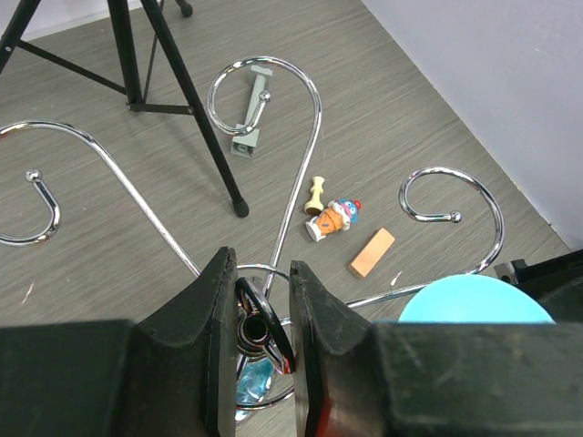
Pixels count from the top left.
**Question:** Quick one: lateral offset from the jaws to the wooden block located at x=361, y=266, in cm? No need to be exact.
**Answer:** right: 11 centimeters

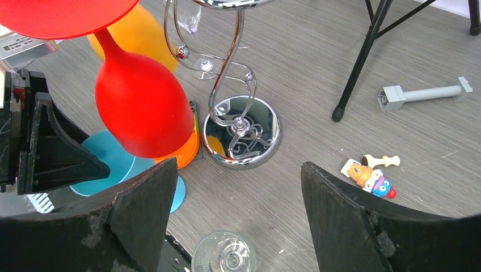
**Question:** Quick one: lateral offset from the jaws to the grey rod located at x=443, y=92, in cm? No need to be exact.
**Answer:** right: 35 centimeters

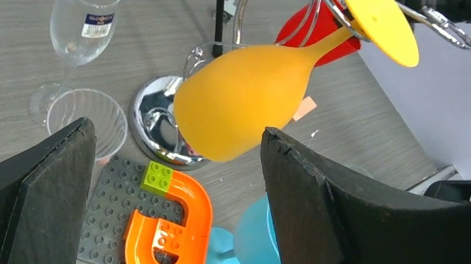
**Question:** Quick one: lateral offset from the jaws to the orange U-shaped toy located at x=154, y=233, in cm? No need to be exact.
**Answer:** left: 3 centimeters

